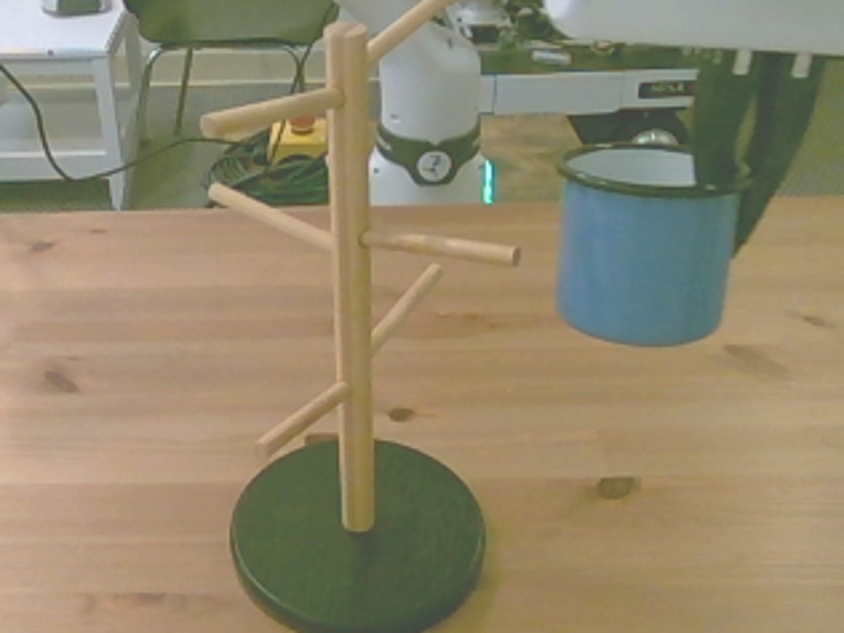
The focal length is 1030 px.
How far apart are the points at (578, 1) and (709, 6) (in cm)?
5.8
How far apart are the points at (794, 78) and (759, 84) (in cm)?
1.6
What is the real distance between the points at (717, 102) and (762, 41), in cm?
3.2
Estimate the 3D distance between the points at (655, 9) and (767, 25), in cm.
5.1
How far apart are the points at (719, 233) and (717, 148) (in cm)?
4.3
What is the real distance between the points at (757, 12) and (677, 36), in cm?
3.5
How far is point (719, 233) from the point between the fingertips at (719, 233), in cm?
1.3
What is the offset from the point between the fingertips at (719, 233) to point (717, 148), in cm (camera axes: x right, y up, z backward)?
-1.4, 3.8, 2.9
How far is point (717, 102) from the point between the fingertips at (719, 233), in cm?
7.1
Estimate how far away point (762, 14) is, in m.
0.450
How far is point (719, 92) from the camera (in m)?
0.471
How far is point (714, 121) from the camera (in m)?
0.476
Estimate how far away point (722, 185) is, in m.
0.489
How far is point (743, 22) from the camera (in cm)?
45.2
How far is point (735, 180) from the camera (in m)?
0.488
